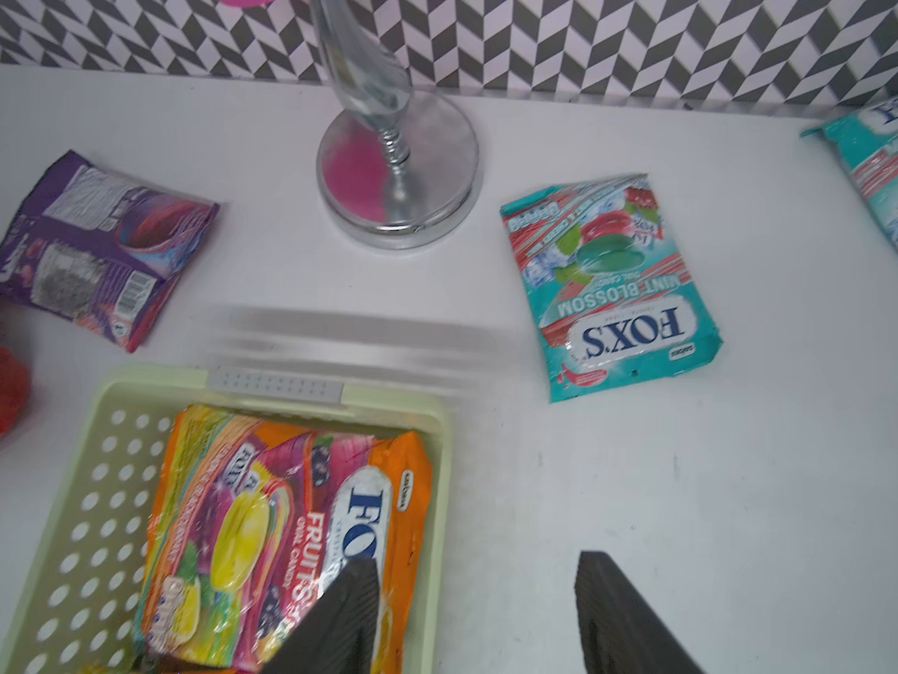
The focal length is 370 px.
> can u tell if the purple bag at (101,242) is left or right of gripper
left
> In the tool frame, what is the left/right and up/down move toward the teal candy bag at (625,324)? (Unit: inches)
right 5.0 in, down 0.9 in
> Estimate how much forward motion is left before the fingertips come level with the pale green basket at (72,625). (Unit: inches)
2.5 in
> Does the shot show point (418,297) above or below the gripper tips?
above
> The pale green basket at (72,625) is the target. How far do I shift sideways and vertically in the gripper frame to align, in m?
left 0.220 m, down 0.138 m
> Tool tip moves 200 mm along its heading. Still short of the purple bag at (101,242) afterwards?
yes
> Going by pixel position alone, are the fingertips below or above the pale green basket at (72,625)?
above
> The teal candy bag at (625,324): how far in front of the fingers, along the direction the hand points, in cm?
20.2 cm
